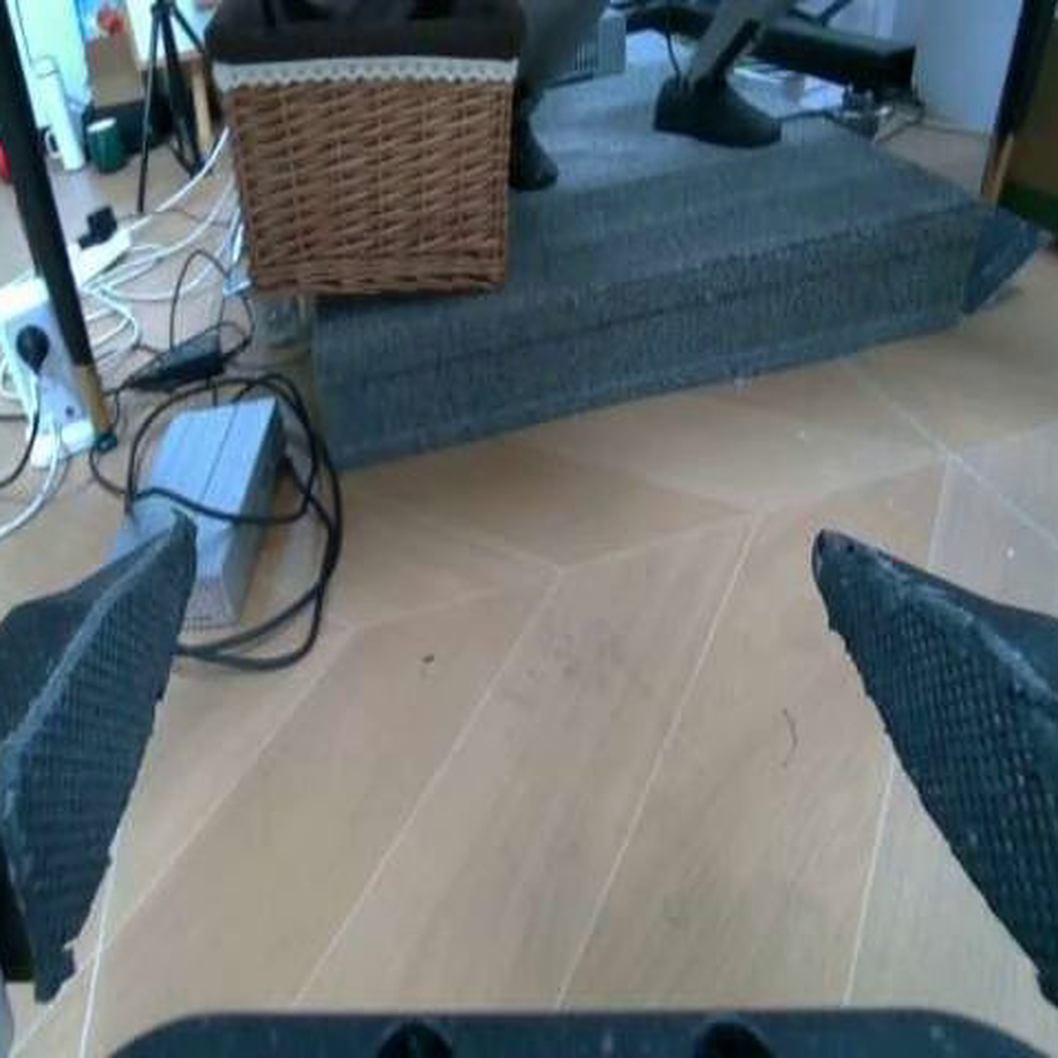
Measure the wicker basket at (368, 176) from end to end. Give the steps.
Real size ~ 28.5 cm
Endpoints: (238, 180), (504, 172)
Size in the image = sqrt((504 - 238)**2 + (180 - 172)**2) = 266 px
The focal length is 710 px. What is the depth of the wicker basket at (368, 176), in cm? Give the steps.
Distance = focal length * real size / size in the image = 710 * 28.5 / 266 = 76.1 cm
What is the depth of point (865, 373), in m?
0.822
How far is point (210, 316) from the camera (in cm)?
119.8
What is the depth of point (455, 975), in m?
0.455
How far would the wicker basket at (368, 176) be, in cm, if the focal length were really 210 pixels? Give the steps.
Distance = focal length * real size / size in the image = 210 * 28.5 / 266 = 22.5 cm
